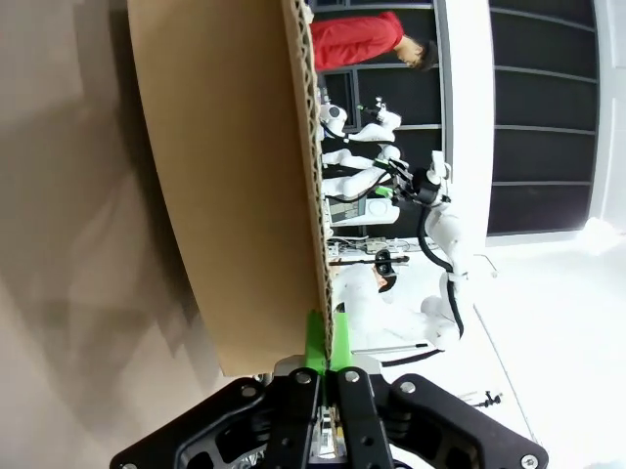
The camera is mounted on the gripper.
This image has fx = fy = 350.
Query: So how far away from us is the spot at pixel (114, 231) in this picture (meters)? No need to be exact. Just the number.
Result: 0.23
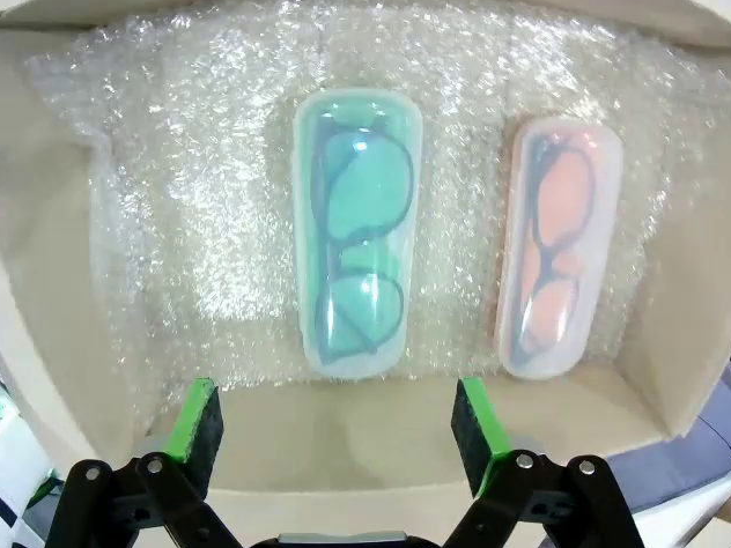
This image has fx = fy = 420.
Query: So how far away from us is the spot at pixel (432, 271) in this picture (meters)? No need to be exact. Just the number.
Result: 0.24
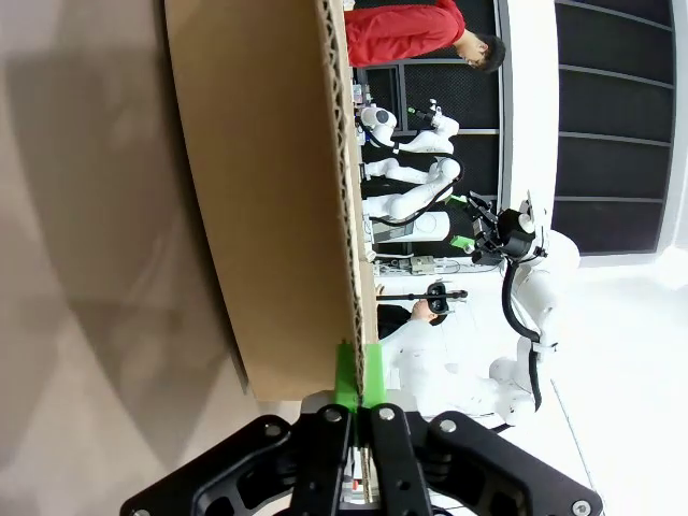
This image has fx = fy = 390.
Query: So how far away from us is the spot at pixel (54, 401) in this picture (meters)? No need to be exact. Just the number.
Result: 0.11
